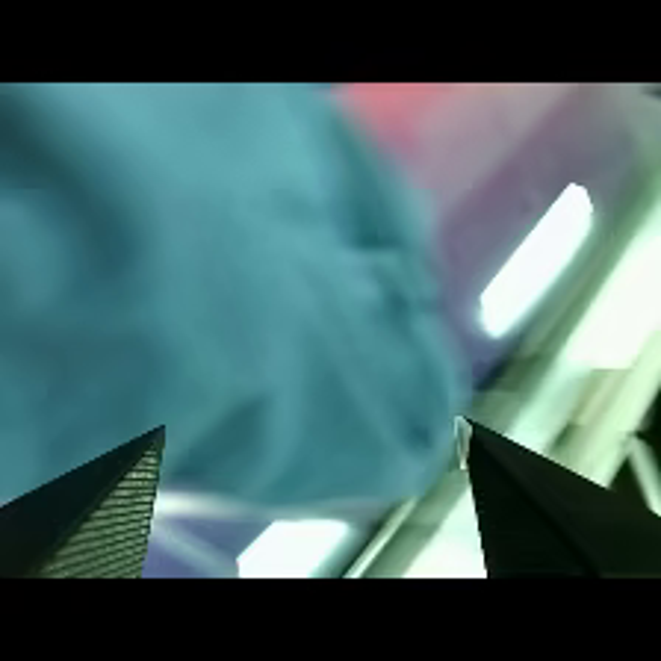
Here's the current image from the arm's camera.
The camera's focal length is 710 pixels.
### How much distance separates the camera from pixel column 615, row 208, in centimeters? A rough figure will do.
65 centimeters

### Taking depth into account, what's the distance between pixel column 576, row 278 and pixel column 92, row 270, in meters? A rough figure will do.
0.44 meters

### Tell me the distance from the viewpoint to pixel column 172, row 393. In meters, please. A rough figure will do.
0.38 meters

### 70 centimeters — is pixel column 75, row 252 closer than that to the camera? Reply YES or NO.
YES

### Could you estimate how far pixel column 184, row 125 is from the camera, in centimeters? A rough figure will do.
37 centimeters

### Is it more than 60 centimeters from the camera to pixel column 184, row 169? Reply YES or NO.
NO

